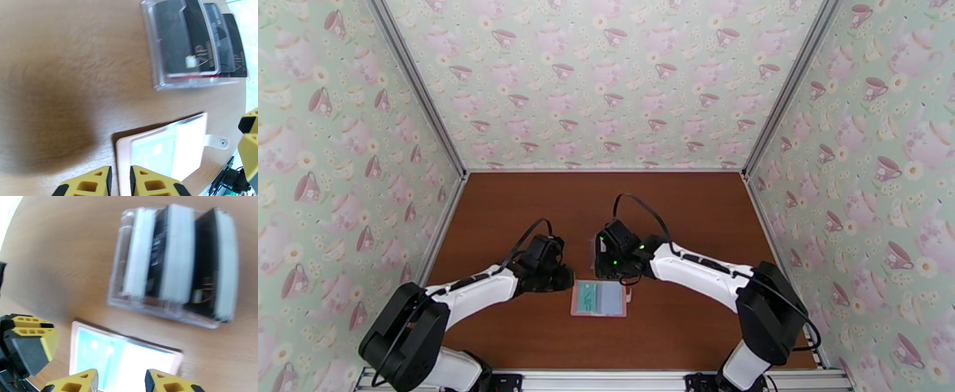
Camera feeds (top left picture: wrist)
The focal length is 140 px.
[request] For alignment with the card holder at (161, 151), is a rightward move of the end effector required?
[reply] yep
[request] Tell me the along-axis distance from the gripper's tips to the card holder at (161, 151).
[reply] 1.7 inches
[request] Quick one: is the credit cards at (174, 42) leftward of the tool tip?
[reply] nope
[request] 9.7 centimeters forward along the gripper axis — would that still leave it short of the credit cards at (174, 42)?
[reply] nope
